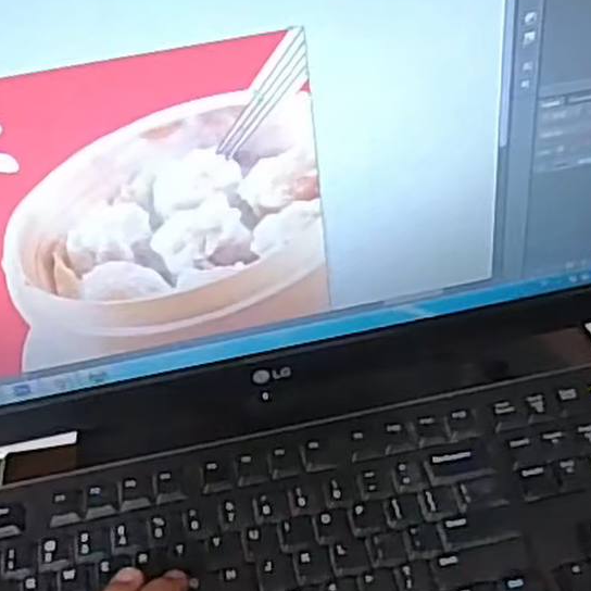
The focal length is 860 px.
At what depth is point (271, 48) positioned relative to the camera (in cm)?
35.3

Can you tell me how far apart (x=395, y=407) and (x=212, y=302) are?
0.136m

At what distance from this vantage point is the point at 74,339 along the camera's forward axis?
41.6 cm

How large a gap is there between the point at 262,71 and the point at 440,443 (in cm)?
22.9

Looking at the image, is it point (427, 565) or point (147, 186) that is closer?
point (147, 186)

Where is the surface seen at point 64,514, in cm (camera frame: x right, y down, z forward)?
(-12.4, 11.8, 45.7)

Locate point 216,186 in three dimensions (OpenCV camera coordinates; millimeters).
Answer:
(-34, -47, 381)

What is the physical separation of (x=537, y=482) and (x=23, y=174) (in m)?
0.297

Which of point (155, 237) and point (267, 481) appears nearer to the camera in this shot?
point (155, 237)

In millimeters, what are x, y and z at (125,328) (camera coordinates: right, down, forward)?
(-82, 17, 418)

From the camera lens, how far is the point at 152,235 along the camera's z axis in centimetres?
39.0

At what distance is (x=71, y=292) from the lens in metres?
0.400

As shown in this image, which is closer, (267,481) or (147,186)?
(147,186)

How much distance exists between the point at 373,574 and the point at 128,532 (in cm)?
13.0

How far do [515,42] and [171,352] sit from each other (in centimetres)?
21.5

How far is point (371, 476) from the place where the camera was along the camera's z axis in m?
0.458

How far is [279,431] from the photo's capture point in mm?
488

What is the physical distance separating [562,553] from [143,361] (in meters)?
0.231

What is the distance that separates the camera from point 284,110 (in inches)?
14.47

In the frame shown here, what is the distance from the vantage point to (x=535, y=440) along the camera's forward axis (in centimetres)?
46.8

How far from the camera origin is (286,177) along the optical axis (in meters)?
0.386
